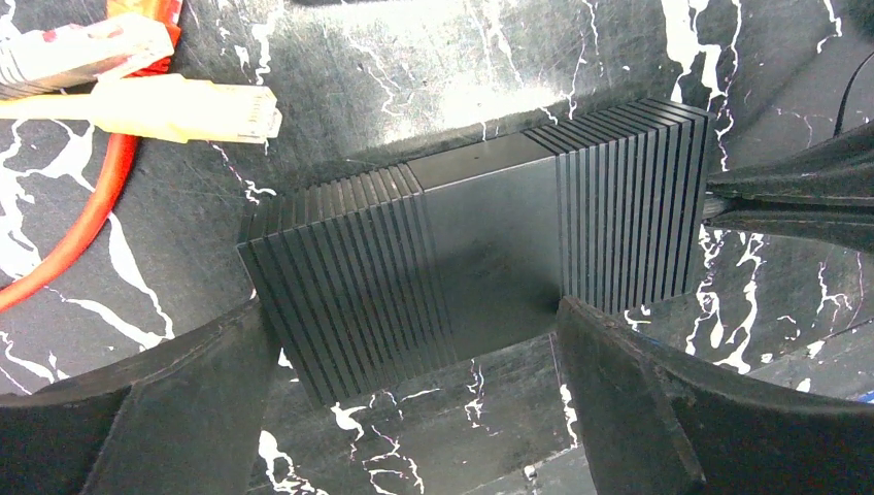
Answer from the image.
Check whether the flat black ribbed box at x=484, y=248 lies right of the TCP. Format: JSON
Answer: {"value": true}
